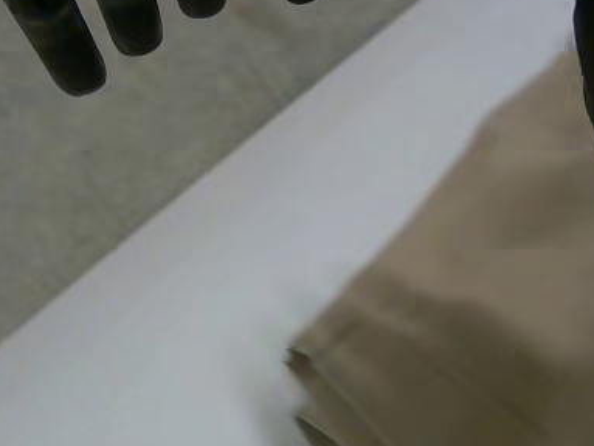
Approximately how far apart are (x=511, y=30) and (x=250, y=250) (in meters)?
0.287

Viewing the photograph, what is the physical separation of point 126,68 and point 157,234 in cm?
17.8

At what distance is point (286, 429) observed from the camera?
0.304 metres

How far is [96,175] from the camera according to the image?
66.5 cm

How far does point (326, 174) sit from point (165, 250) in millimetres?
188

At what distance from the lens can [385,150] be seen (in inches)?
18.73

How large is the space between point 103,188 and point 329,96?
26.5 centimetres

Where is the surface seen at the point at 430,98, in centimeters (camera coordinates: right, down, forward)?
(11.1, -10.4, 50.2)

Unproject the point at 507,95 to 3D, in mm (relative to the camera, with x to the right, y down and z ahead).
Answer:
(148, -90, 421)

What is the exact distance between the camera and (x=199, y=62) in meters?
0.674

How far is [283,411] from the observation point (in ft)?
1.039

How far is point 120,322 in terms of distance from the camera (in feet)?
1.725

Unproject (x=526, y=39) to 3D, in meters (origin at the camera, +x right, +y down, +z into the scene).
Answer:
(0.182, -0.146, 0.477)

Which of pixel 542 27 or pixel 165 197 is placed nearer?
pixel 542 27

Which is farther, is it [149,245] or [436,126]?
[149,245]

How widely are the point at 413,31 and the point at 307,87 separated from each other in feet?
0.456

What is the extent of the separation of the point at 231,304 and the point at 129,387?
0.305ft

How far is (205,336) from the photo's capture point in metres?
0.423

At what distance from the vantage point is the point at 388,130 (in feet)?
1.647

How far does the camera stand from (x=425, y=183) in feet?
1.321

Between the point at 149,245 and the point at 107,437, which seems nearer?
the point at 107,437
